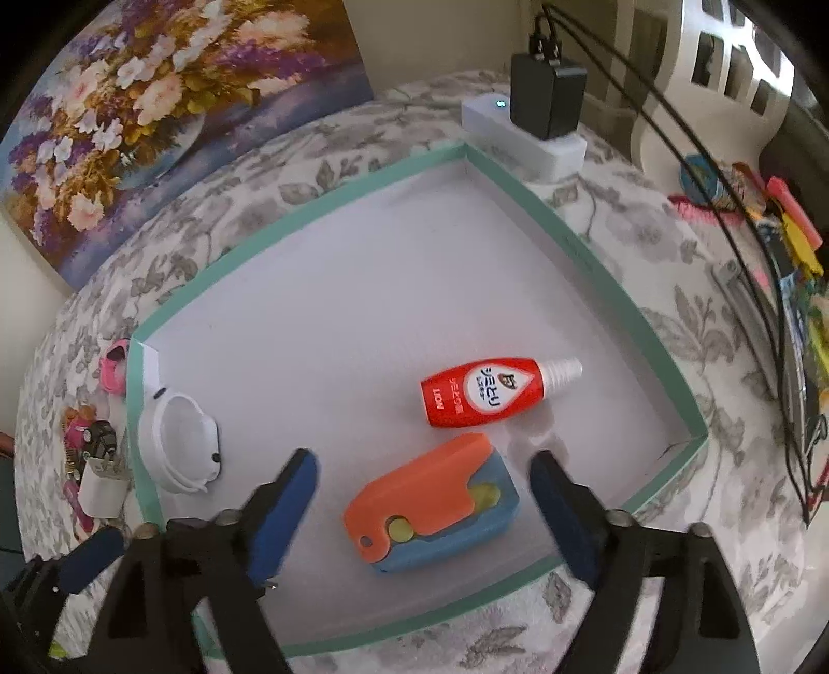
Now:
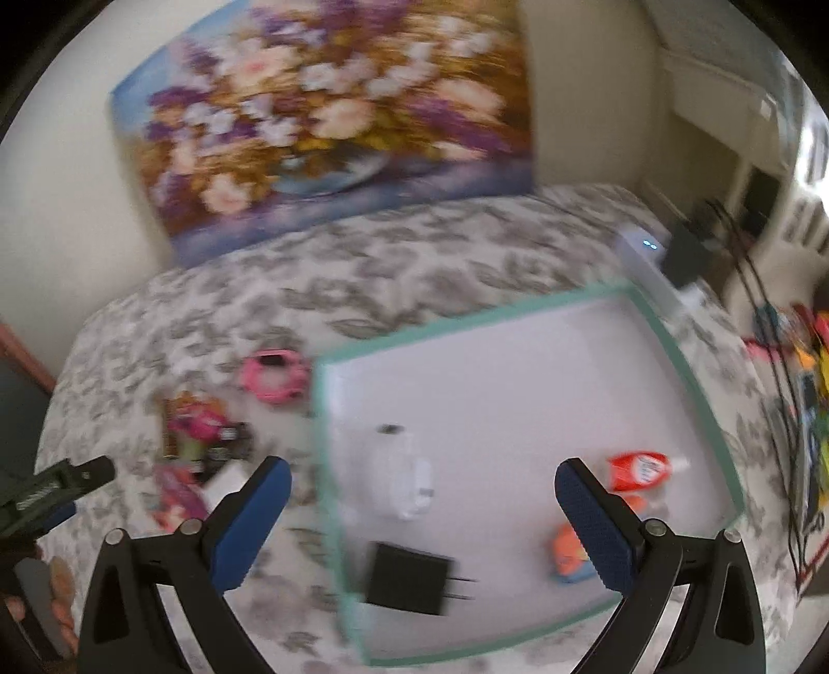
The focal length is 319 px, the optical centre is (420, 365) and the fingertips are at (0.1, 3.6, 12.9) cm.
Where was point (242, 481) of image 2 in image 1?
[94, 477]
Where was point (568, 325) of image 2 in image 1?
[383, 212]
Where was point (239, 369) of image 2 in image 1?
[101, 371]
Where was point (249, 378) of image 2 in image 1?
[104, 377]
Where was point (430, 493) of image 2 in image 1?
[218, 457]
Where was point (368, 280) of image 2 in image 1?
[189, 242]
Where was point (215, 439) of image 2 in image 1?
[83, 443]
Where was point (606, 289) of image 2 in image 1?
[430, 157]
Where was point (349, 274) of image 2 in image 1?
[178, 243]
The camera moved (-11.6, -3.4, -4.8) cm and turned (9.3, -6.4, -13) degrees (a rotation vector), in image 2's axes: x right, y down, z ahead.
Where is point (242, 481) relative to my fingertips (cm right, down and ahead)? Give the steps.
In image 1: (94, 477)
Lens distortion: too large to triangulate
Estimated depth ≈ 19.0 cm
Right of the camera ≈ -12.7 cm
Down from the camera ≈ 8.2 cm
Offset = (right, down, depth) − fingertips = (-12.7, 8.2, 19.0) − (0.1, 3.6, 12.9) = (-12.8, 4.6, 6.1) cm
Is that point where the fingertips would close? no
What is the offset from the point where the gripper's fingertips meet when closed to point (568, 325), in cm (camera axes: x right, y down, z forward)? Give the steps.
In image 1: (383, 212)
Lens distortion: too large to triangulate
Estimated depth ≈ 25.9 cm
Right of the camera ≈ 13.1 cm
Down from the camera ≈ -3.5 cm
Offset = (right, down, depth) − fingertips = (13.1, -3.5, 25.9) − (0.1, 3.6, 12.9) = (13.0, -7.1, 13.0) cm
Is that point where the fingertips would close? no
